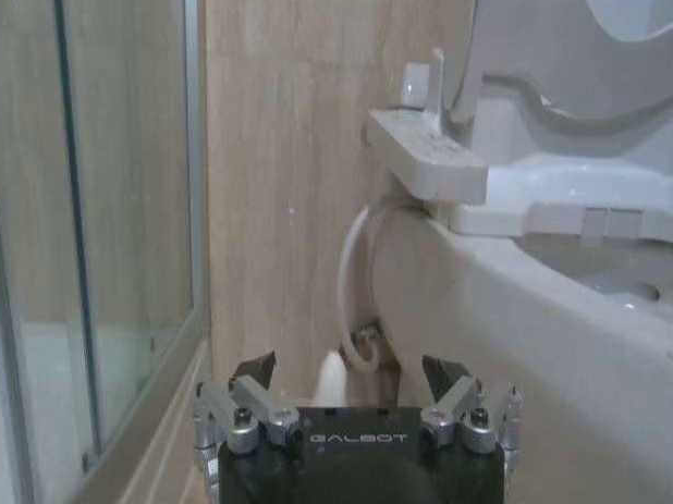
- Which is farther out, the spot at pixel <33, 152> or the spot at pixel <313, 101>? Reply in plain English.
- The spot at pixel <313, 101> is further.
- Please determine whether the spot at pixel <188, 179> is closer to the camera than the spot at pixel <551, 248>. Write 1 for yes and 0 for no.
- 0
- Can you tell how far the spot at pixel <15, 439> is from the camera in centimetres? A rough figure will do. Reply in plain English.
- Depth: 31 cm.
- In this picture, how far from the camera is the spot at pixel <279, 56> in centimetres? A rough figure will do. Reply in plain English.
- About 69 cm.
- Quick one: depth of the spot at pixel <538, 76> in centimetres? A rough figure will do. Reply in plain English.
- About 42 cm.
